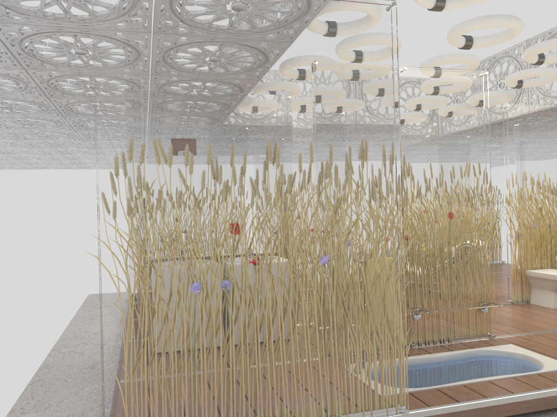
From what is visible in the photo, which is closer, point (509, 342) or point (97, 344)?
point (509, 342)

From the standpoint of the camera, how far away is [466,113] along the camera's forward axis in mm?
4618

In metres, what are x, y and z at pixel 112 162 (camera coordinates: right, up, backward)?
(-0.88, 0.25, -2.56)

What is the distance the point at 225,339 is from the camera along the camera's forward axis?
107 inches

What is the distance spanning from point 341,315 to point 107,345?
1.33 metres

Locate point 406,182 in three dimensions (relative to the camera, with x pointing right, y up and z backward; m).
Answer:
(1.17, 0.24, -4.44)

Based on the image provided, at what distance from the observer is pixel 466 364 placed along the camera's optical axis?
4083 millimetres

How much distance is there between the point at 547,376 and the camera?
3.64 metres

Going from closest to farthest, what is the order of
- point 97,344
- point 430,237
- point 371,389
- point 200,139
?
point 200,139
point 371,389
point 430,237
point 97,344

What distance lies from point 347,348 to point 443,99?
2.74 meters

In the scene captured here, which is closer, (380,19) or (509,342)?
(380,19)

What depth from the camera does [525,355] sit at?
4169mm

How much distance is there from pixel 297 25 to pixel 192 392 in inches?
86.0

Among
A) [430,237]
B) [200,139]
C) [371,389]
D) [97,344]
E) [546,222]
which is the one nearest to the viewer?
[200,139]

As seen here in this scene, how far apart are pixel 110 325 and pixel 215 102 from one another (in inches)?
52.7

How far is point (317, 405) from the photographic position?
9.37ft

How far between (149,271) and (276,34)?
153 cm

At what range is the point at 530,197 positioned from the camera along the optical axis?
6331mm

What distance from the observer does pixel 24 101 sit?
6.19 meters

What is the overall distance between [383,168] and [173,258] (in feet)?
4.52

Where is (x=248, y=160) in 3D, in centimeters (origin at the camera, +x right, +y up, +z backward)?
(-17, 28, -276)

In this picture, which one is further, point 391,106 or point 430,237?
point 430,237

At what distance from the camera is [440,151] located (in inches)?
178
